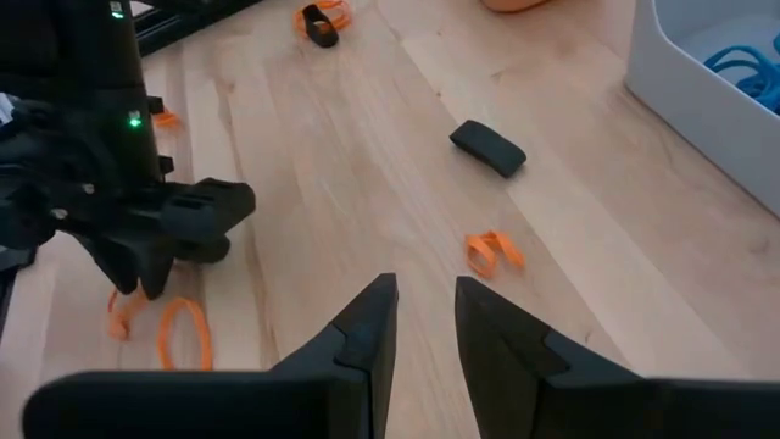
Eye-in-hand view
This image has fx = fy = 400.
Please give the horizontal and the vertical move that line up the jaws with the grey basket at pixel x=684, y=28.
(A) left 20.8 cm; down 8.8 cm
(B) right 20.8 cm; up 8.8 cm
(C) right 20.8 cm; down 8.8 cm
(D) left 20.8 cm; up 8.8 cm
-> (B) right 20.8 cm; up 8.8 cm
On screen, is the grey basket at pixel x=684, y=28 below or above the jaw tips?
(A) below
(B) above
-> (B) above
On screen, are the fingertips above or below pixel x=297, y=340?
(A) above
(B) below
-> (A) above
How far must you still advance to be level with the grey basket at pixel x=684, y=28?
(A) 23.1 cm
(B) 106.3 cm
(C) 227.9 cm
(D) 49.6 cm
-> (A) 23.1 cm
